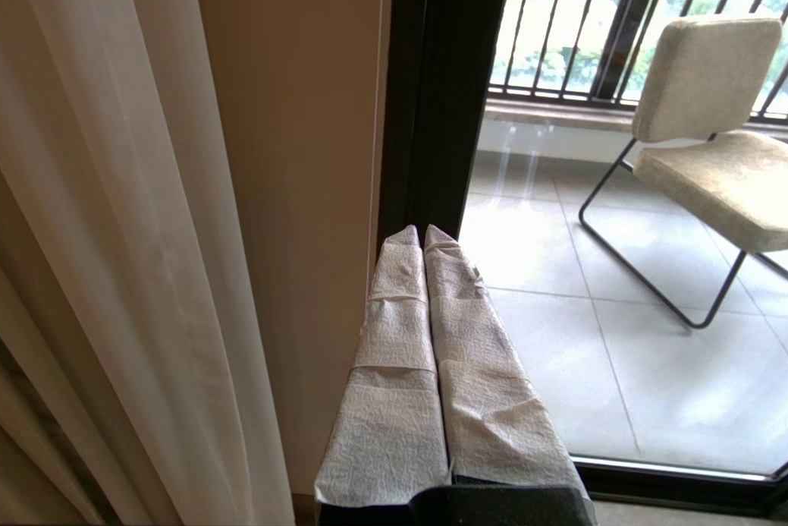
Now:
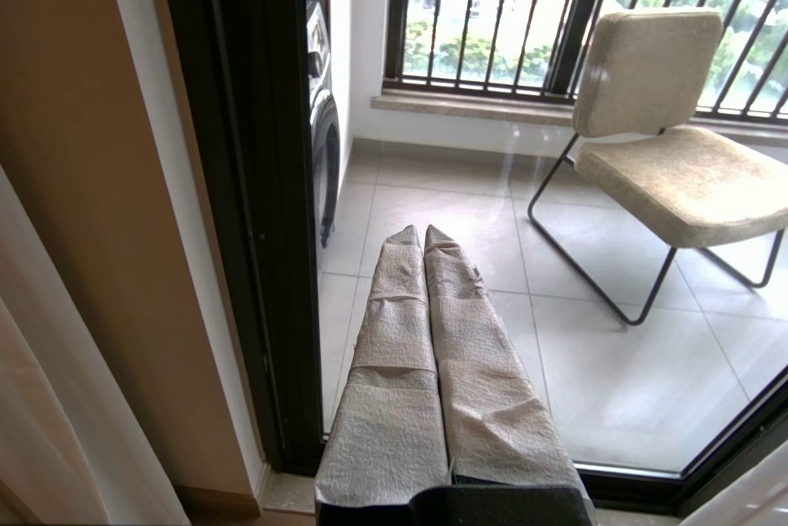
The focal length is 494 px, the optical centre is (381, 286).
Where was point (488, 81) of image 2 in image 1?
[535, 86]
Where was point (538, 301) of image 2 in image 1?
[600, 305]
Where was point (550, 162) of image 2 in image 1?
[604, 167]
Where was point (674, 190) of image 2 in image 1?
[741, 195]
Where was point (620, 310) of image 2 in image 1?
[682, 314]
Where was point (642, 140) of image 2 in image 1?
[698, 144]
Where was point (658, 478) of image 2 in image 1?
[745, 480]
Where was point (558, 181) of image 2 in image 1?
[609, 185]
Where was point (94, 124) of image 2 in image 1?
[319, 133]
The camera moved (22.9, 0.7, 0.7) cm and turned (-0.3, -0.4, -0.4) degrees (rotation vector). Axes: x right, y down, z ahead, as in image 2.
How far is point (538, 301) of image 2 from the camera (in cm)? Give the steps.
Match in image 1: (600, 305)
Lens distortion: small
Corrected for the turn = (600, 305) rotated by (0.3, 0.4, 0.4) degrees = (604, 304)
Shift in x = 604 - 538 = 66 px
Pixels from centre = 604 - 381 = 223 px
Depth = (focal length * move right - pixels from centre * move ahead) / shift = (494 * 22.9 - 223 * 0.7) / 66 = (11312.6 - 156.1) / 66 = 11156.5 / 66 = 169.0 cm
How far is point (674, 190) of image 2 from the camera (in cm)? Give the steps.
Match in image 1: (741, 195)
Lens distortion: small
Corrected for the turn = (741, 195) rotated by (0.3, 0.4, 0.4) degrees = (747, 194)
Shift in x = 747 - 674 = 73 px
Pixels from centre = 747 - 381 = 366 px
Depth = (focal length * move right - pixels from centre * move ahead) / shift = (494 * 22.9 - 366 * 0.7) / 73 = (11312.6 - 256.2) / 73 = 11056.4 / 73 = 151.5 cm
